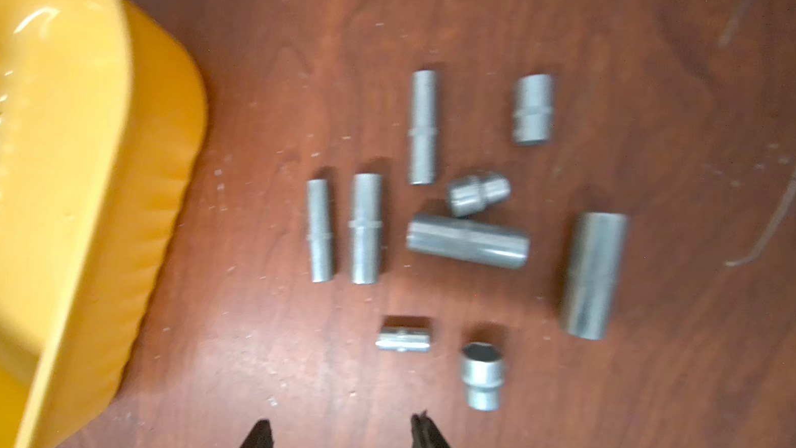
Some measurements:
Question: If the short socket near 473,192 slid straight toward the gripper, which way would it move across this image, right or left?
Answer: Left.

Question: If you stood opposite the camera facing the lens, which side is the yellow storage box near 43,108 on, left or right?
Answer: Right.

